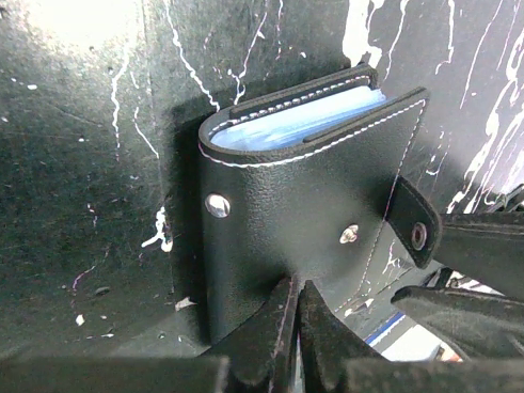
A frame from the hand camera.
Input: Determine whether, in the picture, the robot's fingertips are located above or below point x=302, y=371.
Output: Above
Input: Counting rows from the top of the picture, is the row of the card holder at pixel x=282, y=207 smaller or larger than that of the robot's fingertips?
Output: Smaller
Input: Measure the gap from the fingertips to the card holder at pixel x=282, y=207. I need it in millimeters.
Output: Roughly 47mm
